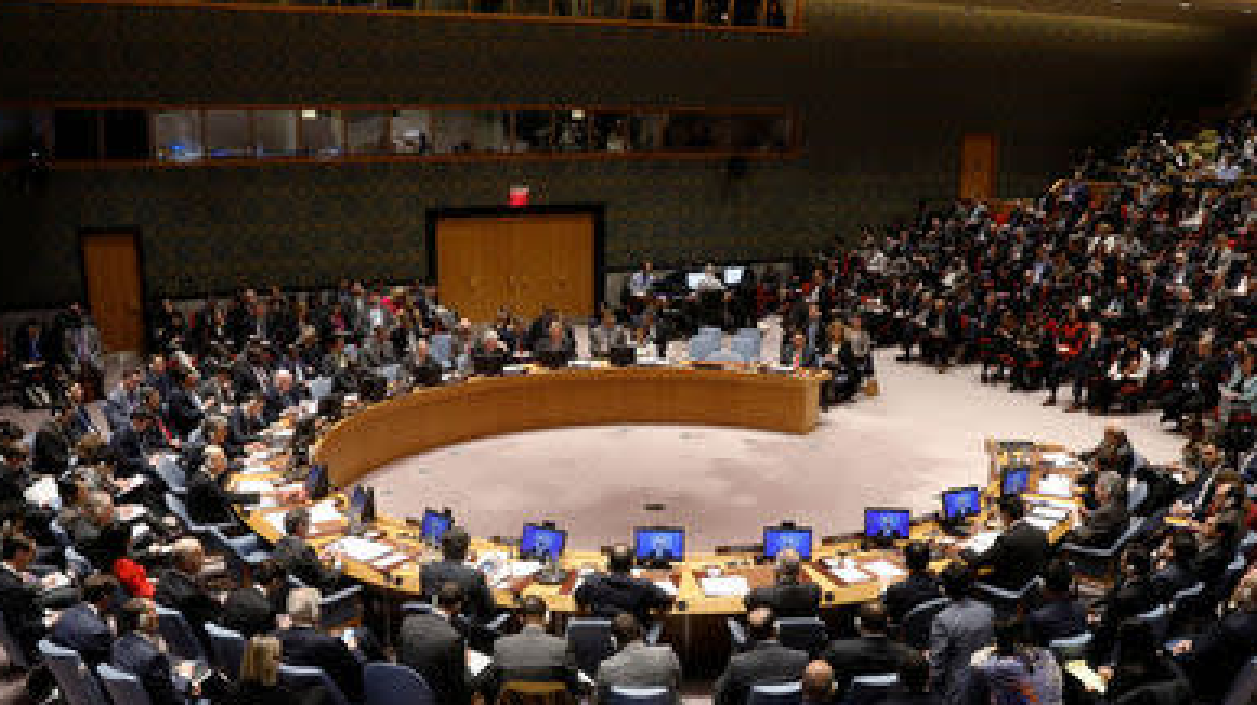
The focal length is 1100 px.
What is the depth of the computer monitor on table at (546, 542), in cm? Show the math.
Edges: (519, 541), (566, 541)
True size ≈ 33.5 cm
Size in the image = 566 − 519 = 47 px
Distance = focal length × true size / size in the image = 1100 × 33.5 / 47 = 784.0 cm
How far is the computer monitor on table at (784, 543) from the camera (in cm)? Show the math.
Edges: (761, 542), (814, 542)
True size ≈ 37.7 cm
Size in the image = 814 − 761 = 53 px
Distance = focal length × true size / size in the image = 1100 × 37.7 / 53 = 782.5 cm
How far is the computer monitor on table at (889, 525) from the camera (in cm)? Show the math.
Edges: (863, 525), (911, 525)
True size ≈ 35.6 cm
Size in the image = 911 − 863 = 48 px
Distance = focal length × true size / size in the image = 1100 × 35.6 / 48 = 815.8 cm
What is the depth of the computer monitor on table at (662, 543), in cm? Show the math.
Edges: (633, 544), (685, 544)
True size ≈ 37.1 cm
Size in the image = 685 − 633 = 52 px
Distance = focal length × true size / size in the image = 1100 × 37.1 / 52 = 784.8 cm
